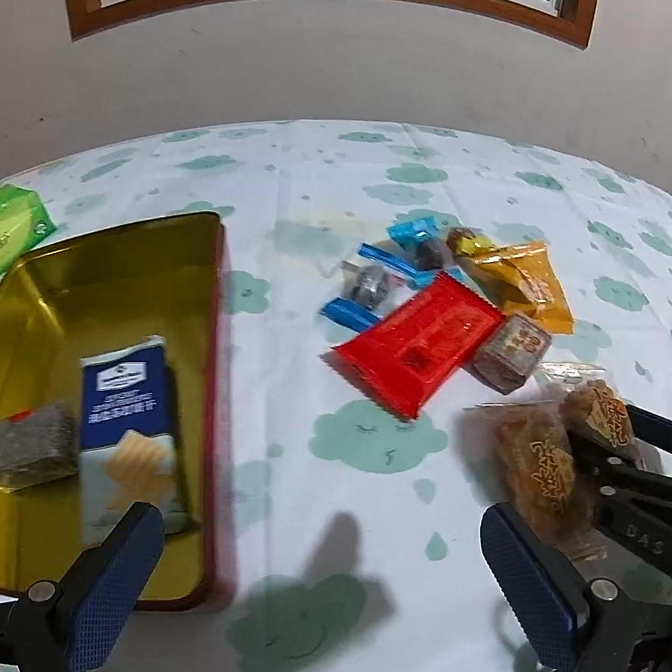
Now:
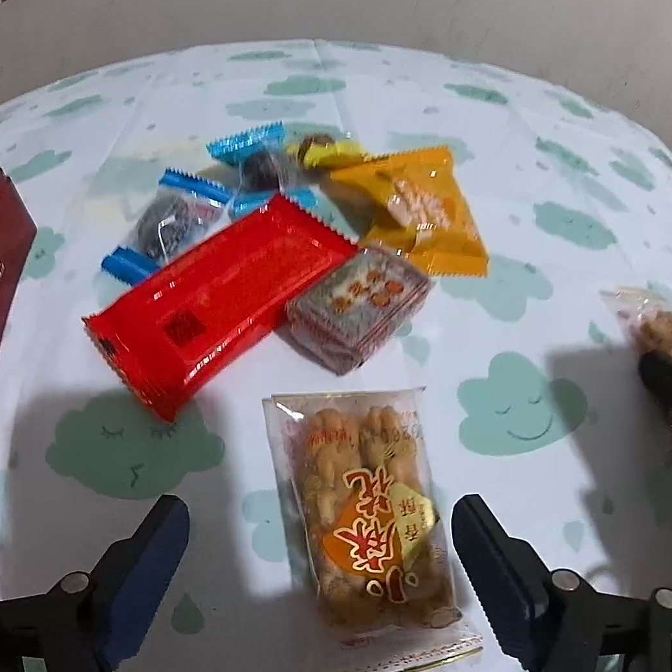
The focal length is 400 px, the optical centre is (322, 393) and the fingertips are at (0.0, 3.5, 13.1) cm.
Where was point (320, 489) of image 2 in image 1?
[519, 453]
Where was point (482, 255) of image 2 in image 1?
[570, 319]
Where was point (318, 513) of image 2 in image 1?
[519, 466]
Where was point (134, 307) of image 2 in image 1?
[371, 344]
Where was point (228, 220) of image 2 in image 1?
[411, 287]
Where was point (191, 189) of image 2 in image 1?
[385, 262]
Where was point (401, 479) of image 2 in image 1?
[558, 446]
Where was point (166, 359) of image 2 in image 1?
[409, 381]
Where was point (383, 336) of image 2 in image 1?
[532, 370]
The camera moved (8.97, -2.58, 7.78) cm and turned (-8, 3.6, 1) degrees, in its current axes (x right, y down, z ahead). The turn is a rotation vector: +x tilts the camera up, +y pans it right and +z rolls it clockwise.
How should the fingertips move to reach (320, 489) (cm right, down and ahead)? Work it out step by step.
Match in image 1: (519, 453)
Lens distortion: too large to triangulate
Depth by eye: about 11.7 cm
Right of the camera = (x - centre x) * depth / focal length = (320 - 322) * 11.7 / 400 = -0.1 cm
Down from the camera = (y - centre y) * depth / focal length = (489 - 393) * 11.7 / 400 = 2.8 cm
Offset = (right, down, depth) - fingertips = (-0.1, 2.8, 11.7) - (0.0, 3.5, 13.1) = (-0.1, -0.7, -1.4) cm
If I closed now, would that point be between the fingertips? yes
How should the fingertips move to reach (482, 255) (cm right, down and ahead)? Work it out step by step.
Match in image 1: (570, 319)
Lens distortion: too large to triangulate
Depth by eye: about 17.5 cm
Right of the camera: about 7.8 cm
Down from the camera: about -6.7 cm
Offset = (right, down, depth) - fingertips = (7.8, -6.7, 17.5) - (0.0, 3.5, 13.1) = (7.8, -10.2, 4.4) cm
If I closed now, would that point be between the fingertips? no
